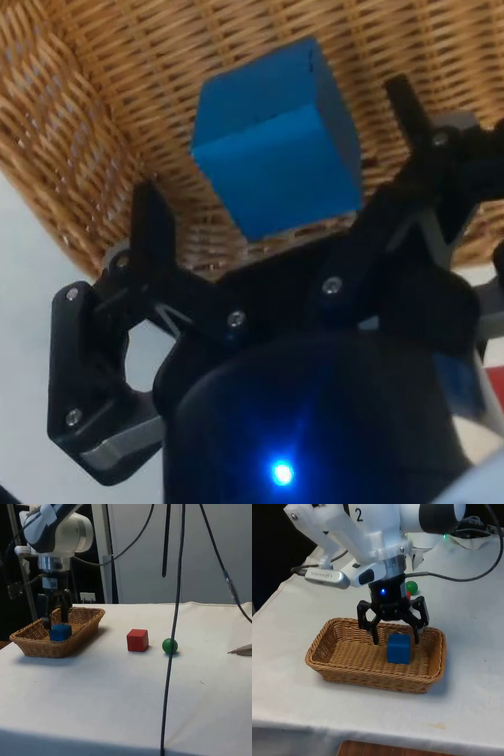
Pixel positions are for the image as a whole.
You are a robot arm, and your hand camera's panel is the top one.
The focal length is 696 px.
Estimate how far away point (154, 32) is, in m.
0.283
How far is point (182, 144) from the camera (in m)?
0.317
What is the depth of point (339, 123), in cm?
26.5
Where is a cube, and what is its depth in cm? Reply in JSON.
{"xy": [280, 140], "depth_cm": 24.6}
